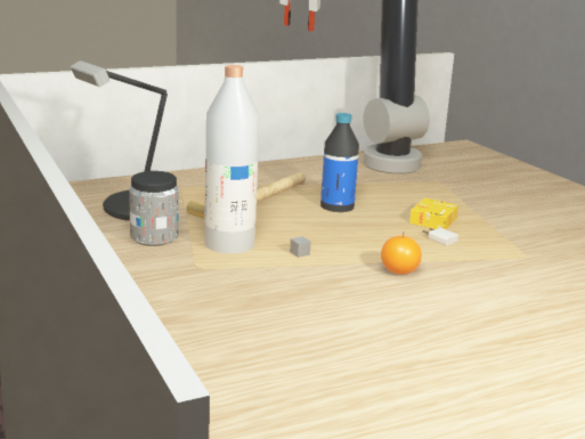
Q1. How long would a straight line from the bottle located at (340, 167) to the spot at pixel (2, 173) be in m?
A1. 0.62

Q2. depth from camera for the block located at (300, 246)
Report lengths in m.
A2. 1.29

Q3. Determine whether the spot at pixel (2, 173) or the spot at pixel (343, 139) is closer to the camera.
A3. spot at pixel (2, 173)

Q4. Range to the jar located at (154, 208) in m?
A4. 1.28

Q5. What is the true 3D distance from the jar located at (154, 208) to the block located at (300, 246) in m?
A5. 0.25

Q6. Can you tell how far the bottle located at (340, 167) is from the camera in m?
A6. 1.47

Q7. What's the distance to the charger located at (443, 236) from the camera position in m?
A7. 1.38

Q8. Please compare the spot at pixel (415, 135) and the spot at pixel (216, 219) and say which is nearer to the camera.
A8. spot at pixel (216, 219)

